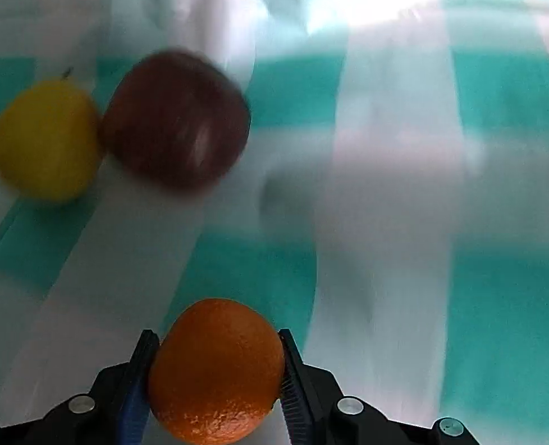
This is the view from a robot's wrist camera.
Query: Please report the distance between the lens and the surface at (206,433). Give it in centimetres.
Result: 7.9 centimetres
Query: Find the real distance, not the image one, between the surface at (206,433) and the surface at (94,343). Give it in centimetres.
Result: 6.0 centimetres
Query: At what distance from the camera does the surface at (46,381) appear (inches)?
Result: 3.9 inches
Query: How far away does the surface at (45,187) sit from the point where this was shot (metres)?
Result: 0.135 metres
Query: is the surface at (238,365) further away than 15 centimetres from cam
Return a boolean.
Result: False
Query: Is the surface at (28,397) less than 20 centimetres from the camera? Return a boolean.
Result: True
